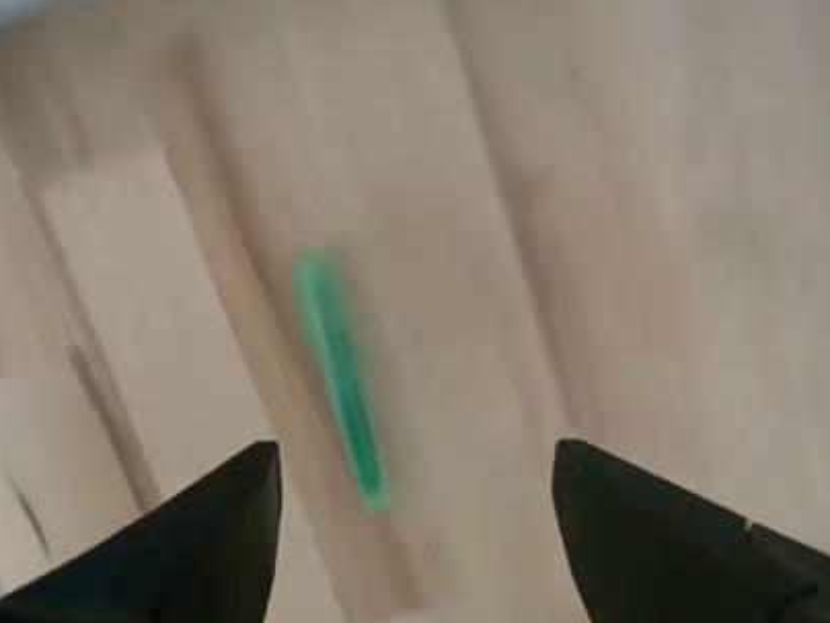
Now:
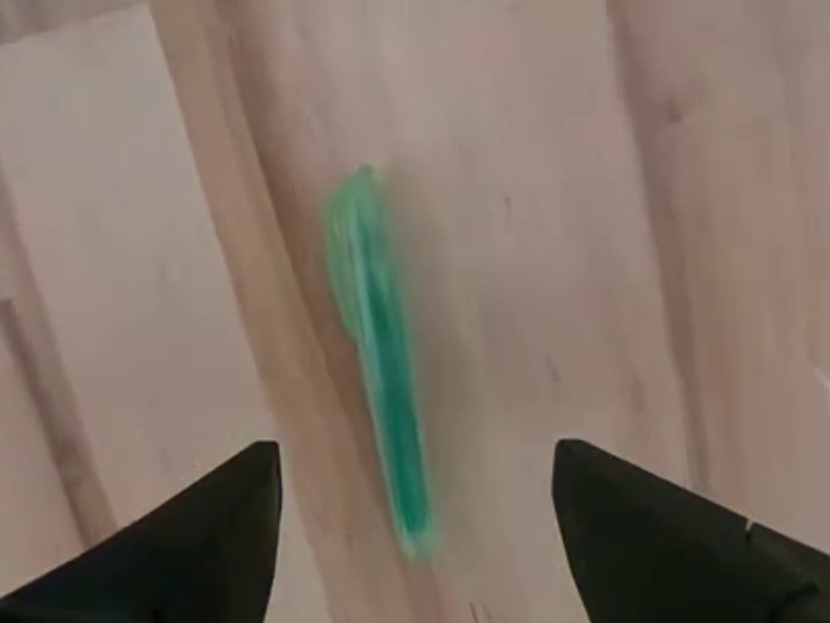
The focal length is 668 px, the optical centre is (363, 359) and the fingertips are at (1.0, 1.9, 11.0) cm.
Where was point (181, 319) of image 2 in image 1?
[199, 357]
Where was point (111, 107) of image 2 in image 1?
[141, 216]
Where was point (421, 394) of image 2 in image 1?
[369, 397]
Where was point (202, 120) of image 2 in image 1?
[203, 221]
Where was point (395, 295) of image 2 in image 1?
[344, 331]
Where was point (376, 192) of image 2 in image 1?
[325, 263]
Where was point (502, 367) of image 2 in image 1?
[425, 375]
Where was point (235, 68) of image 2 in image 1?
[223, 184]
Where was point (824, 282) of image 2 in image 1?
[658, 306]
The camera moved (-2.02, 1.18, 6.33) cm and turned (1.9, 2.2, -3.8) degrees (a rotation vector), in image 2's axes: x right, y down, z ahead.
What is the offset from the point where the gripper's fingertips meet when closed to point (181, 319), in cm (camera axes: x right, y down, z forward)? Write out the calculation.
In image 1: (199, 357)
Lens distortion: small
Without the rotation = (199, 357) rotated by (-1.9, -2.2, 3.8) degrees = (171, 367)
Disparity in y = 367 − 319 = 48 px
Pixels from centre = 367 − 359 = 8 px
Depth = (focal length × move down − pixels from centre × move ahead) / disparity = (668 × 1.18 − 8 × 6.33) / 48 = (788.24 − 50.64) / 48 = 737.6 / 48 = 15.4 cm
Right of the camera = (x − centre x) × depth / focal length = (181 − 363) × 15.4 / 668 = -4.2 cm
Down from the camera = (y − centre y) × depth / focal length = (319 − 359) × 15.4 / 668 = -0.9 cm
From the fingertips = (right, down, depth) − fingertips = (-4.2, -0.9, 15.4) − (1.0, 1.9, 11.0) = (-5.2, -2.8, 4.4) cm
Between the fingers? no
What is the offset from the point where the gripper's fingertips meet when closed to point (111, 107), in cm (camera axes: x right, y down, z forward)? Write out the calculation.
In image 1: (141, 216)
Lens distortion: small
Without the rotation = (141, 216) rotated by (-1.9, -2.2, 3.8) degrees = (123, 222)
Disparity in y = 222 − 107 = 115 px
Pixels from centre = 222 − 359 = -137 px
Depth = (focal length × move down − pixels from centre × move ahead) / disparity = (668 × 1.18 − (-137) × 6.33) / 115 = (788.24 − (-867.21)) / 115 = 1655.45 / 115 = 14.4 cm
Right of the camera = (x − centre x) × depth / focal length = (111 − 363) × 14.4 / 668 = -5.4 cm
Down from the camera = (y − centre y) × depth / focal length = (107 − 359) × 14.4 / 668 = -5.4 cm
From the fingertips = (right, down, depth) − fingertips = (-5.4, -5.4, 14.4) − (1.0, 1.9, 11.0) = (-6.4, -7.3, 3.4) cm
Between the fingers? no
